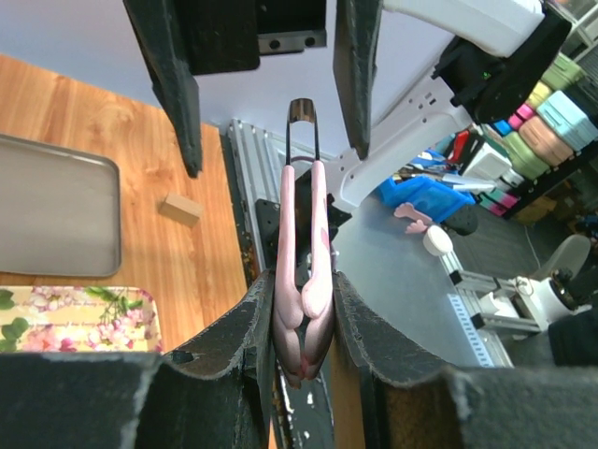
Looking at the spot at pixel (231, 183) and the spot at pixel (80, 267), the camera sits closer to the spot at pixel (80, 267).
The distance from the camera to the spot at pixel (570, 282) is 101.1 centimetres.
The spot at pixel (300, 401) and the spot at pixel (338, 256) differ in depth, and the closer of them is the spot at pixel (300, 401).
The depth at the spot at pixel (479, 69) is 42.7 centimetres.
Relative to the camera, the spot at pixel (2, 268) sits at a depth of 39.4 centimetres.
The spot at pixel (80, 267) lies at a distance from the spot at pixel (479, 69) of about 47.9 centimetres.
The actual distance between the spot at pixel (300, 401) and the spot at pixel (2, 268) is close to 35.3 centimetres.
